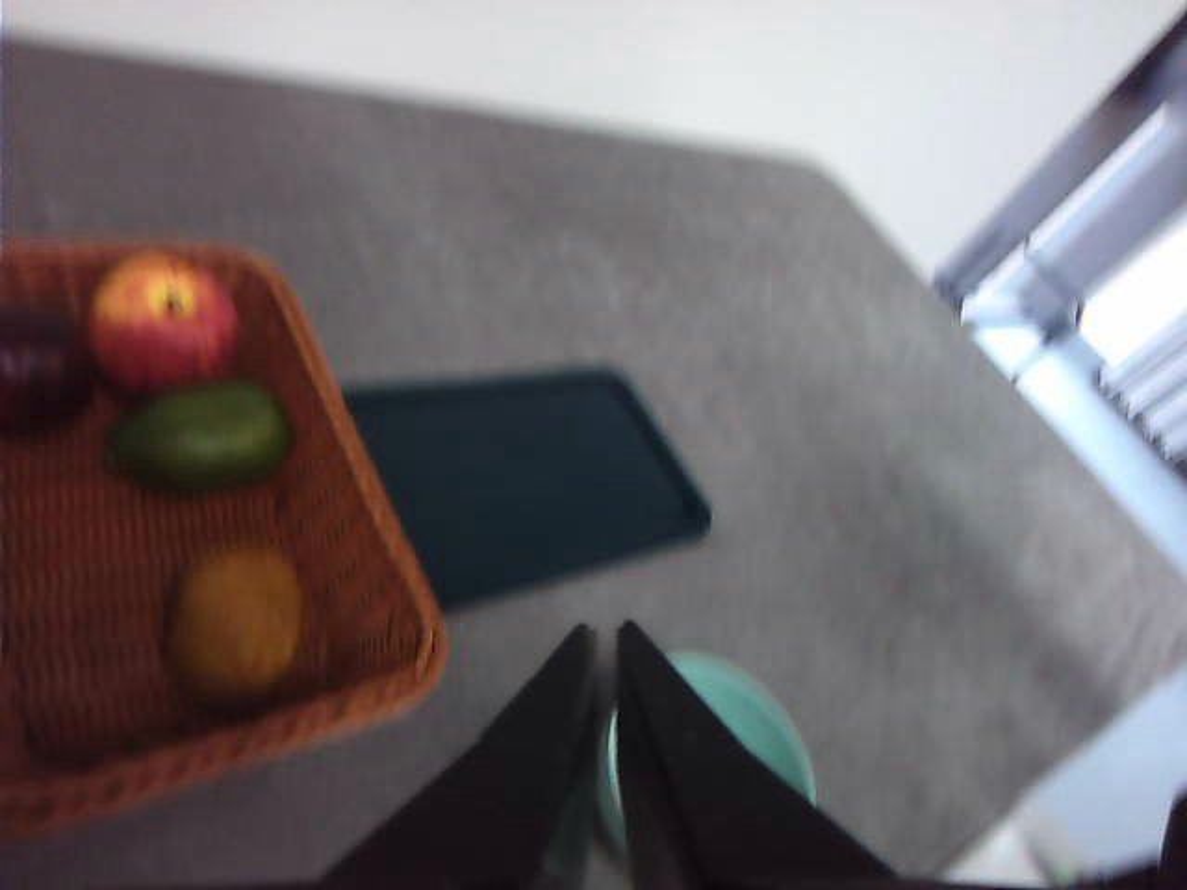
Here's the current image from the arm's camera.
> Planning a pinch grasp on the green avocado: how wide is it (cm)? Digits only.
5.1
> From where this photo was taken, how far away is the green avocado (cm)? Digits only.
40.7
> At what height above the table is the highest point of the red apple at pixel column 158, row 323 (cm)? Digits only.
7.9
